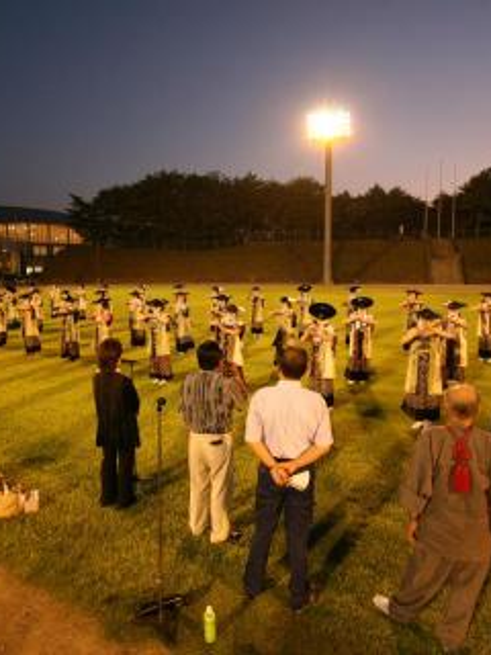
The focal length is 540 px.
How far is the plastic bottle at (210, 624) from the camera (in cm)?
443.8
